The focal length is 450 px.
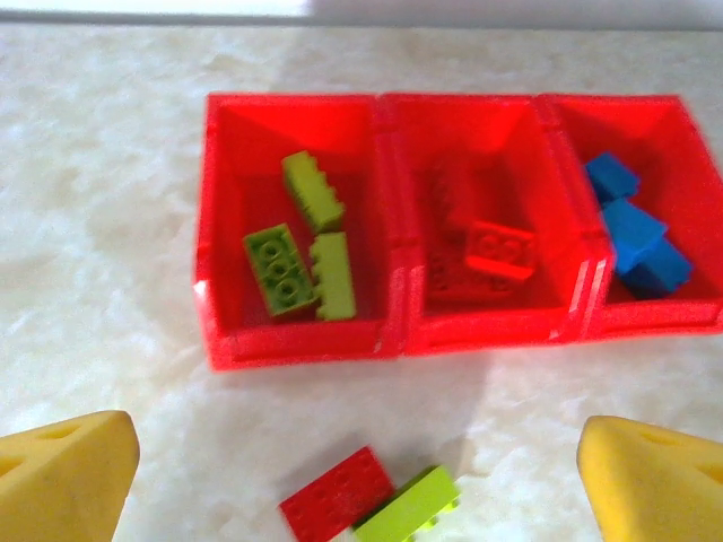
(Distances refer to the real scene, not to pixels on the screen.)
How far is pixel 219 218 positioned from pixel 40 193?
0.587ft

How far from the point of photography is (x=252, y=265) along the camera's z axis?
32.9cm

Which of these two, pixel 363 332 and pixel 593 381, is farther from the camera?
pixel 593 381

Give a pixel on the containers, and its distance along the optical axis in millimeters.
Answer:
(390, 338), 278 millimeters

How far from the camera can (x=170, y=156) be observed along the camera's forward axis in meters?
0.373

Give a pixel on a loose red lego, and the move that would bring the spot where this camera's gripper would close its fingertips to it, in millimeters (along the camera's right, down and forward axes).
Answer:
(337, 495), offset (-11, 94, 163)

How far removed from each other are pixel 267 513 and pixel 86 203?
0.877 feet

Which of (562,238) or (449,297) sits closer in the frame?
(562,238)

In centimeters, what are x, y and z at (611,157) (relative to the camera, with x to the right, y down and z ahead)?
(21.6, -9.8, 36.9)

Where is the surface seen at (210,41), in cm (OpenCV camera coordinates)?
(-14.2, -23.1, 43.6)

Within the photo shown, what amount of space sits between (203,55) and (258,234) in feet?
0.743

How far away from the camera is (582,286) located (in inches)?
11.06

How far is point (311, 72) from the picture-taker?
0.430 meters

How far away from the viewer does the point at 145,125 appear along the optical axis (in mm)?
384

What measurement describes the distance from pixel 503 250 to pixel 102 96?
369mm

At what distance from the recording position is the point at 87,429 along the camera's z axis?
80 mm

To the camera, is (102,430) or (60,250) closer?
(102,430)

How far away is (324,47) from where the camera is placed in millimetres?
446

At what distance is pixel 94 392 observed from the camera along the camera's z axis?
0.945 ft

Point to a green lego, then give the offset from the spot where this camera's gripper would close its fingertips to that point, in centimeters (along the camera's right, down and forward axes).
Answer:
[409,506], offset (3.0, 9.6, 15.5)
